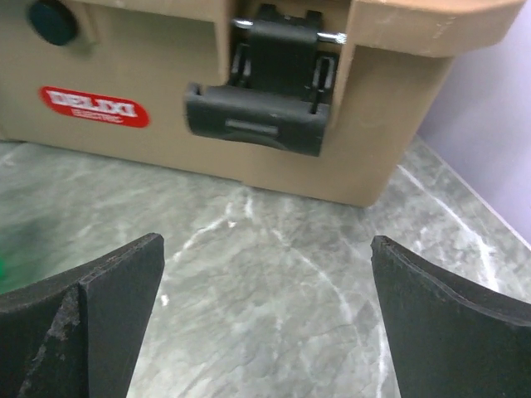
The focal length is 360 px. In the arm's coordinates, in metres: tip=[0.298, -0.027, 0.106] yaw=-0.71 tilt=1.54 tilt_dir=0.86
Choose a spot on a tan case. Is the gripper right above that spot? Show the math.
Tan case: at (153, 45)
Going straight down, the gripper lands at: (267, 325)
Gap right in the picture ≈ -0.063 m
Gap up in the picture ≈ 0.104 m
Picture right, in the arm's axes = (cos(yaw), sin(yaw)) = (cos(-0.71), sin(-0.71)) = (0.758, -0.652)
Picture up, in the arm's axes = (-sin(yaw), cos(yaw)) = (0.652, 0.758)
Move = gap right × picture right + gap up × picture up = -0.063 × (0.758, -0.652) + 0.104 × (0.652, 0.758) = (0.020, 0.120) m
Goal = tip + move = (0.298, -0.027) + (0.020, 0.120) = (0.318, 0.093) m
Length of the move = √(0.020² + 0.120²) = 0.122 m
Lined up (within 0.02 m)? 0.122 ≥ 0.02, so no
